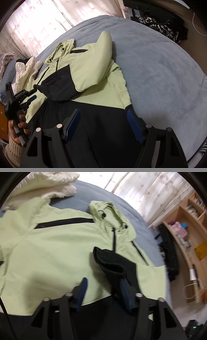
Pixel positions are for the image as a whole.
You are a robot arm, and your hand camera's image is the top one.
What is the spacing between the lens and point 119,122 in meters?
0.130

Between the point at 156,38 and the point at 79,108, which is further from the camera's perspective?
the point at 156,38

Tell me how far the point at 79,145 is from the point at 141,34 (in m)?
0.447

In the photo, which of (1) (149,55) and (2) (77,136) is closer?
(2) (77,136)

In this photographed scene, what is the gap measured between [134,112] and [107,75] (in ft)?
0.435

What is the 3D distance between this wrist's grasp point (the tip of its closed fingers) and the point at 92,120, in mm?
46

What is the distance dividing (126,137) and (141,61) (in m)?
0.191

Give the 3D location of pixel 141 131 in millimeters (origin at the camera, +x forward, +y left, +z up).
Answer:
(65, -37, -42)

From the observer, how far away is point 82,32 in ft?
1.737

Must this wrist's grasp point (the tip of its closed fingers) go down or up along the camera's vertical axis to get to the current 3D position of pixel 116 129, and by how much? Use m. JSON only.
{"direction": "down", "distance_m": 0.035}

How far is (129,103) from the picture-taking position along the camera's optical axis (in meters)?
0.144

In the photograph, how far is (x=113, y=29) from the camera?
0.372 m

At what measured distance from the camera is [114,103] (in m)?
0.159

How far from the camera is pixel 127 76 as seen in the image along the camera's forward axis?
18.8 cm

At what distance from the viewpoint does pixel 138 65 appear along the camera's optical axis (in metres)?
0.193

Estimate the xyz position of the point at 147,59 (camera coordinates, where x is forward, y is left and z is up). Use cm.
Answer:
(19.5, -12.7, 8.7)

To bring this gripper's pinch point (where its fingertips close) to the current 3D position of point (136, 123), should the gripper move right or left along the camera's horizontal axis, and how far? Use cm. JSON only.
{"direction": "right", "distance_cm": 3.5}

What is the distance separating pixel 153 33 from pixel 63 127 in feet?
1.509

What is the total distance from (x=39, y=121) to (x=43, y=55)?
86.3 cm

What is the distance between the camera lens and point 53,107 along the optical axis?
0.228m

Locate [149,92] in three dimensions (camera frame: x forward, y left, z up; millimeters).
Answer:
(147, -94, -8)

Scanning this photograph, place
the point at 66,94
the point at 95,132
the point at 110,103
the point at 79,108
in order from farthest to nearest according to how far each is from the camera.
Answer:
the point at 66,94 → the point at 79,108 → the point at 110,103 → the point at 95,132

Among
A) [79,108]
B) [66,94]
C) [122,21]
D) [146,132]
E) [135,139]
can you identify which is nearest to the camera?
[146,132]

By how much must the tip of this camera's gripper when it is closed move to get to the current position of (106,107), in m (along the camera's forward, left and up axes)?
(0.031, -0.004, 0.000)

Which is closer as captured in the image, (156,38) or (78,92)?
(78,92)

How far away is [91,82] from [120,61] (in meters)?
0.112

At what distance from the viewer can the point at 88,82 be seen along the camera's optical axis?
189 mm
